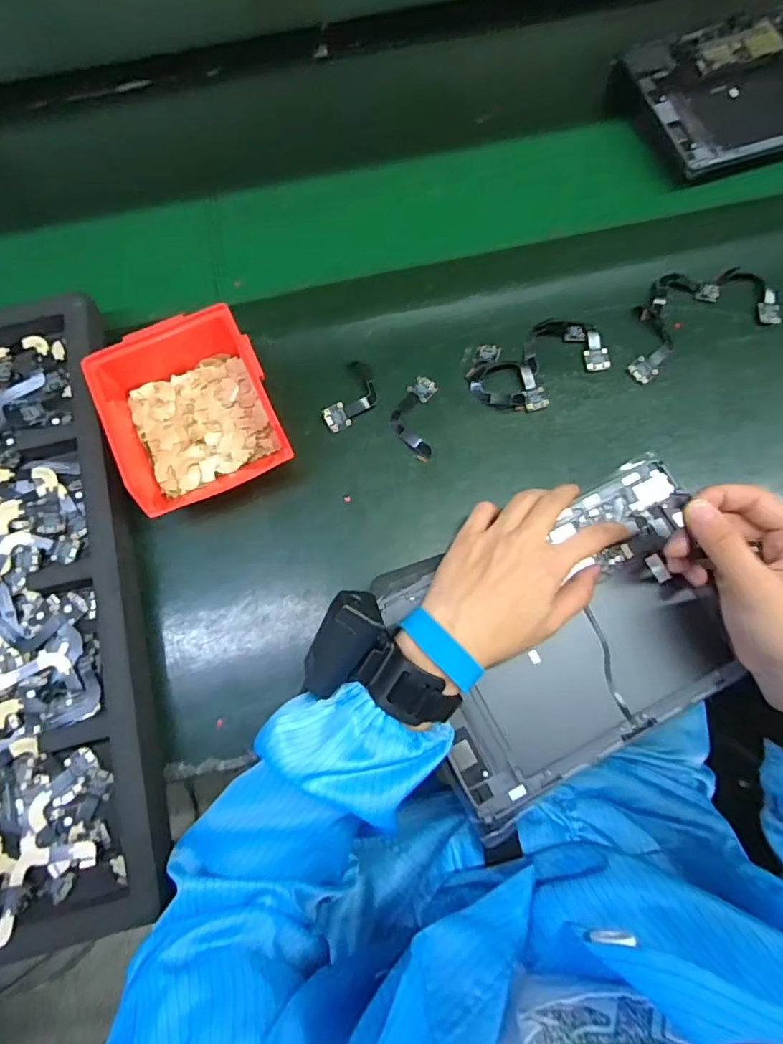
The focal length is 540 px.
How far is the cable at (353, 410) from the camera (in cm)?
46.5
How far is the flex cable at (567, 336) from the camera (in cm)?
47.7
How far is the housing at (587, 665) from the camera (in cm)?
39.2
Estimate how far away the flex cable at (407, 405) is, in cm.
46.3
